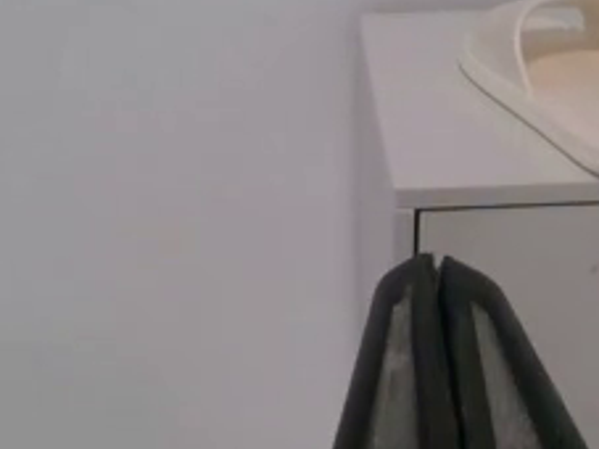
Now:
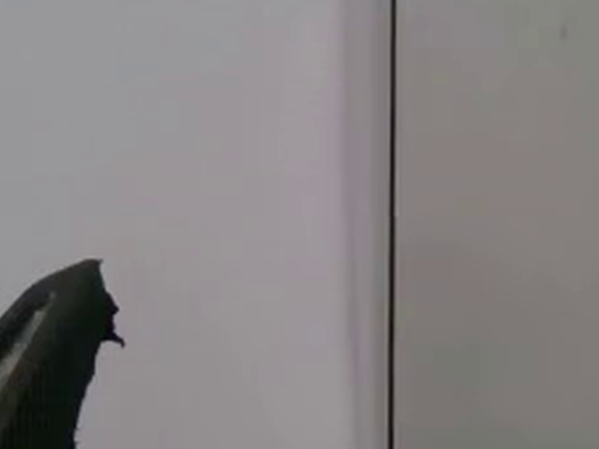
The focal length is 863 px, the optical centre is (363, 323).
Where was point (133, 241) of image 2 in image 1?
[138, 372]
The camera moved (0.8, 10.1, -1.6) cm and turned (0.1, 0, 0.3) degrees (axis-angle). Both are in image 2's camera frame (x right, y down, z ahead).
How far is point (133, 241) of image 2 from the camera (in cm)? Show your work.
Same point in image 1: (138, 372)
Lens distortion: small
With the camera's turn undone = (138, 372) rotated by (-0.1, 0, -0.3) degrees = (138, 375)
Parallax in y = 375 - 241 = 134 px
Pixels from centre = 375 - 323 = 52 px
Depth = (focal length · move down - pixels from centre · move ahead) / parallax = (863 · 10.1 - 52 · (-1.6)) / 134 = (8716.3 - (-83.2)) / 134 = 8799.5 / 134 = 65.7 cm
